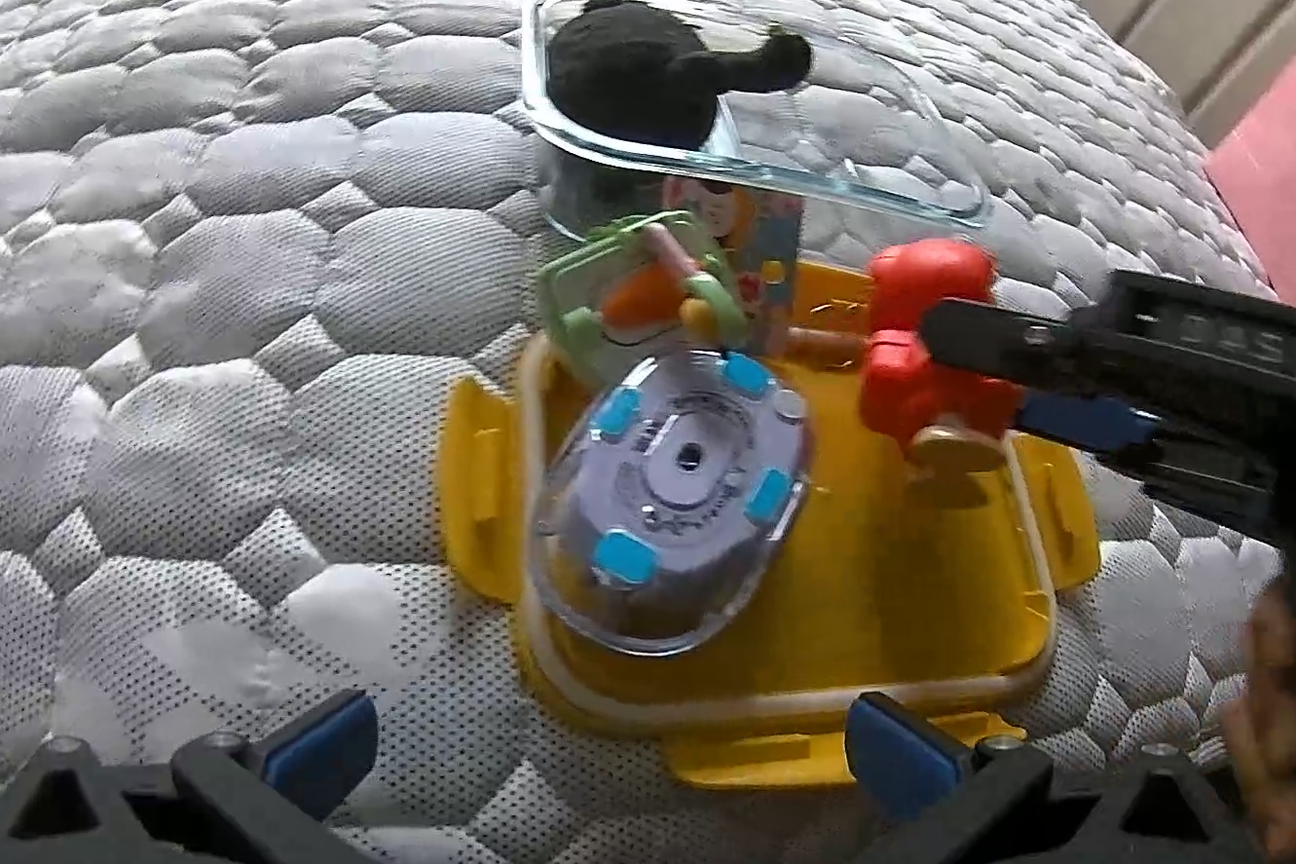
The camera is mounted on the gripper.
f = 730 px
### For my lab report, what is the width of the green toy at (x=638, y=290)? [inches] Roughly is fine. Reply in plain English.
The estimated width of the green toy at (x=638, y=290) is 2 in.

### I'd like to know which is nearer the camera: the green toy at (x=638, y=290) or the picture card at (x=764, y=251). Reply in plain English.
Weighing the green toy at (x=638, y=290) against the picture card at (x=764, y=251) for camera distance, the nearer is the green toy.

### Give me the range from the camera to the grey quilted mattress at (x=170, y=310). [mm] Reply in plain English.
The camera sees the grey quilted mattress at (x=170, y=310) at a depth of 208 mm.

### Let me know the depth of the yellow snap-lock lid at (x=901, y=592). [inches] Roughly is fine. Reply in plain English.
In this image, the depth of the yellow snap-lock lid at (x=901, y=592) is roughly 8 in.

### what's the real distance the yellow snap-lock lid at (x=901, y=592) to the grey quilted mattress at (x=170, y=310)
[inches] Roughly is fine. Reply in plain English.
The yellow snap-lock lid at (x=901, y=592) and the grey quilted mattress at (x=170, y=310) are 10 in apart.

